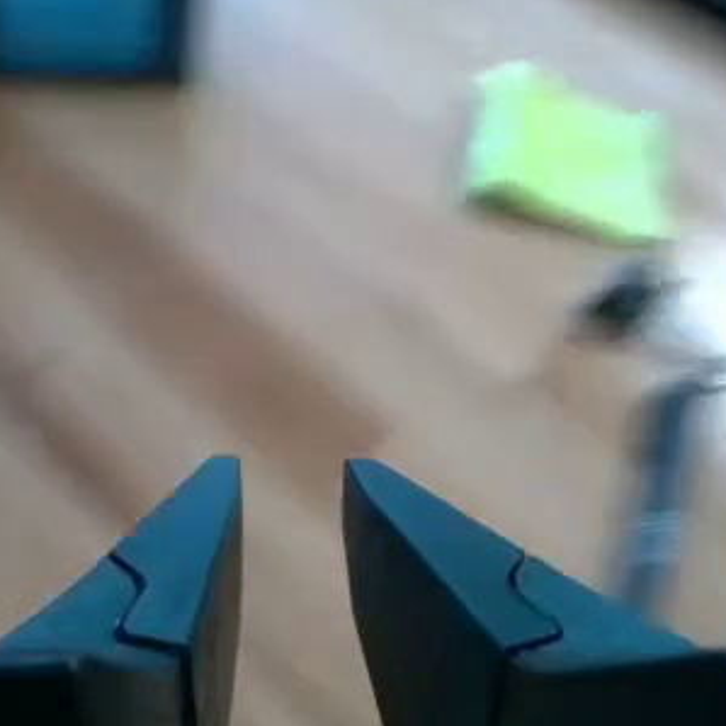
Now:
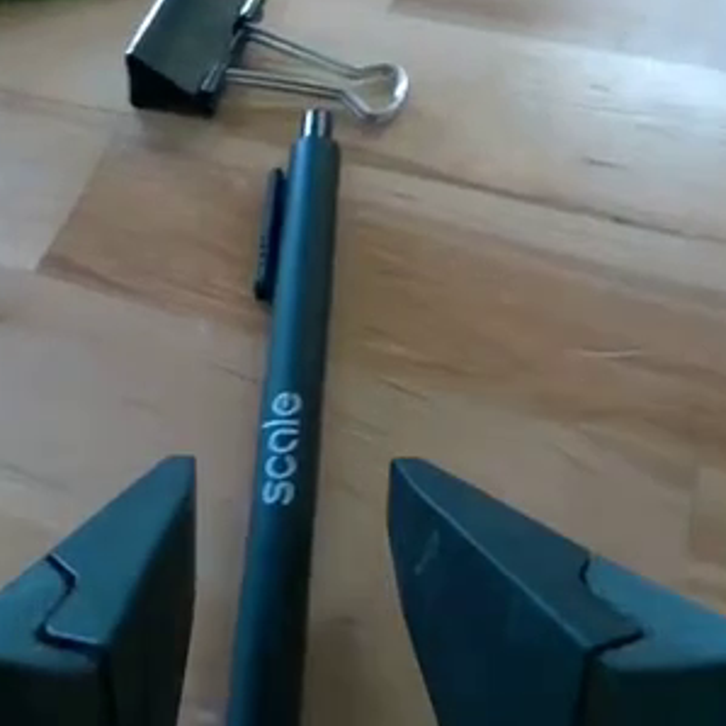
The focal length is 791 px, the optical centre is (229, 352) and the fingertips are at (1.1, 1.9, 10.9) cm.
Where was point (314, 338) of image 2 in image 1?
[680, 493]
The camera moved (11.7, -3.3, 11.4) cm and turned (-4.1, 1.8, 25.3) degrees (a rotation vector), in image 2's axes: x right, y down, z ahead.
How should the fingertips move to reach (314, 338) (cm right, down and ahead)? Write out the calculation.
In image 1: (680, 493)
Lens distortion: small
Without the rotation = (680, 493) rotated by (4.1, -1.8, -25.3) degrees = (652, 239)
Parallax in x = 652 − 314 = 338 px
Pixels from centre = 652 − 229 = 423 px
Depth = (focal length × move right − pixels from centre × move ahead) ÷ parallax = (791 × 11.7 − 423 × 11.4) ÷ 338 = (9254.7 − 4822.2) ÷ 338 = 4432.5 ÷ 338 = 13.1 cm
Right of the camera = (x − centre x) × depth ÷ focal length = (314 − 229) × 13.1 ÷ 791 = 1.4 cm
Down from the camera = (y − centre y) × depth ÷ focal length = (338 − 352) × 13.1 ÷ 791 = -0.2 cm
Offset = (right, down, depth) − fingertips = (1.4, -0.2, 13.1) − (1.1, 1.9, 10.9) = (0.3, -2.1, 2.2) cm
Between the fingers? no
